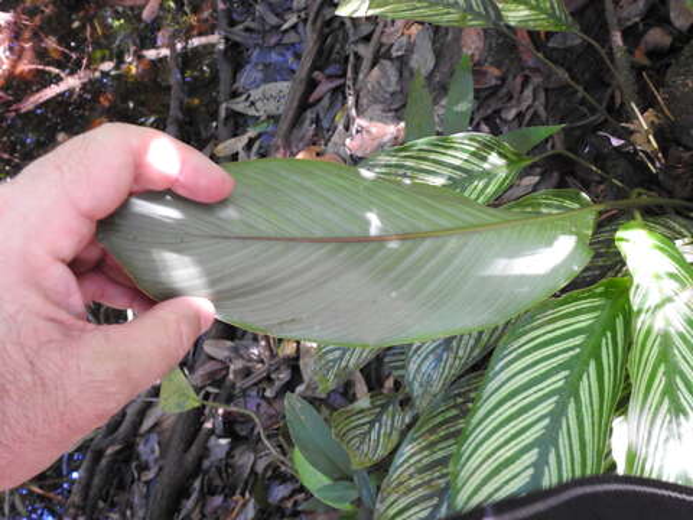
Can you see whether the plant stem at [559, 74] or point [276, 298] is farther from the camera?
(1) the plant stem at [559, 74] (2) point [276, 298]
1
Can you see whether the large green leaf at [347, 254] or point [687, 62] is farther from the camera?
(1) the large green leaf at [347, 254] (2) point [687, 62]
2
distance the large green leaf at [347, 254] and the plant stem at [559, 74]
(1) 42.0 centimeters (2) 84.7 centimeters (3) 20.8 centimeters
3
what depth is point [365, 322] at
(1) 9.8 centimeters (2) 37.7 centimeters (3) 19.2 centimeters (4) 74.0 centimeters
2
